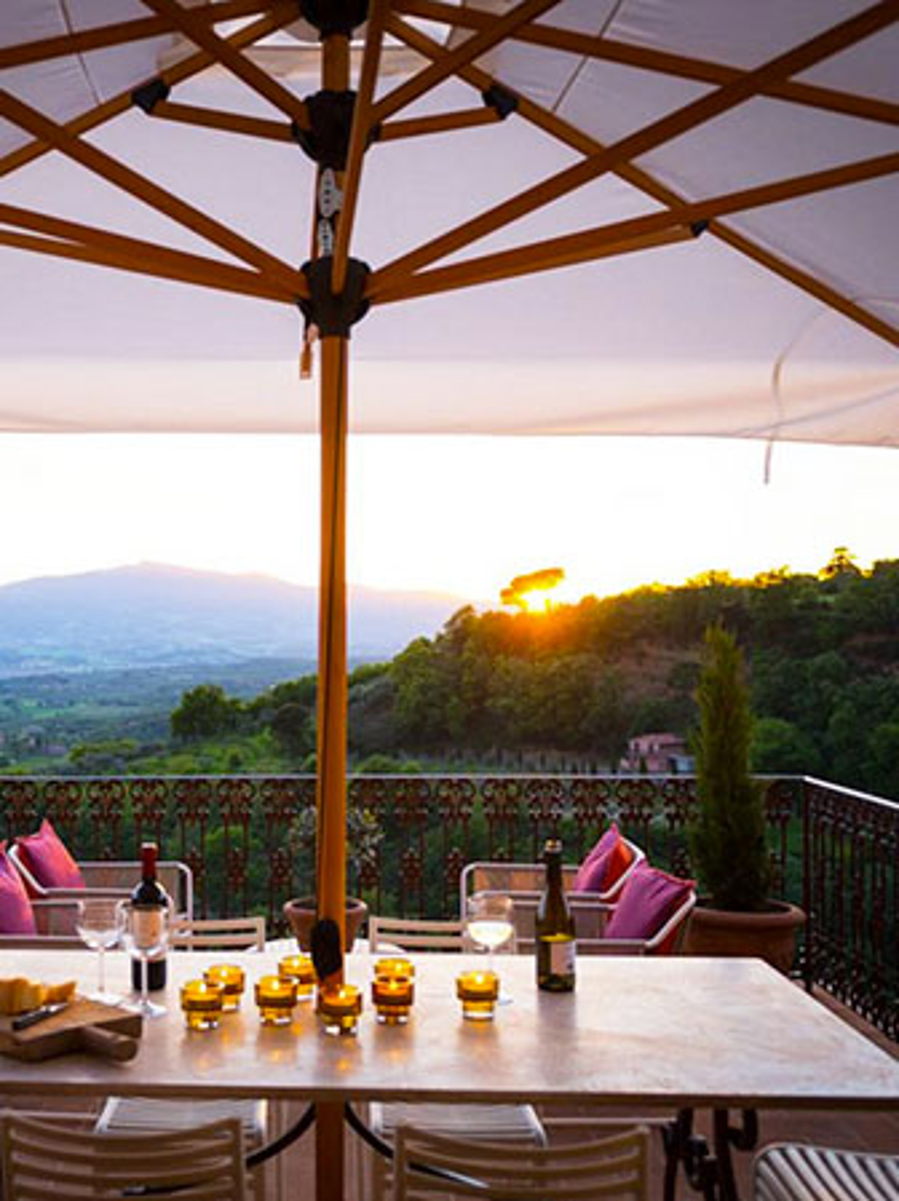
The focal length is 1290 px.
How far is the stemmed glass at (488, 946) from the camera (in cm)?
324.4
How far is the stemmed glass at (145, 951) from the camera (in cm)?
302.9
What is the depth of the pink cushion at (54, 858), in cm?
539.1
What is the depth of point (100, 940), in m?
3.041
